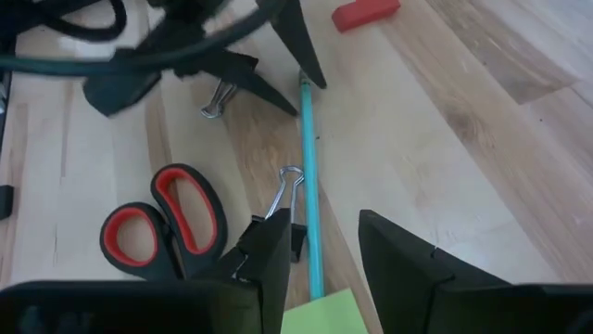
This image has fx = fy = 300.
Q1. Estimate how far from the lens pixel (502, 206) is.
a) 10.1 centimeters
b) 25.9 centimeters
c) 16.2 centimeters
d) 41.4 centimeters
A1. c)

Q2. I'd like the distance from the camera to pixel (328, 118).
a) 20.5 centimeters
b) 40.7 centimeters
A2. a)

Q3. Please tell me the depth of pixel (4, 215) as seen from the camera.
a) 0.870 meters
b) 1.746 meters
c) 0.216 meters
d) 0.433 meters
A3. c)

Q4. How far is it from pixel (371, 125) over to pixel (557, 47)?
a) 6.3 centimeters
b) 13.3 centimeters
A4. b)

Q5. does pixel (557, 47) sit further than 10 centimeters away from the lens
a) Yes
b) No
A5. a)

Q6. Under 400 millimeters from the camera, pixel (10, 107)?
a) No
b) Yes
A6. b)

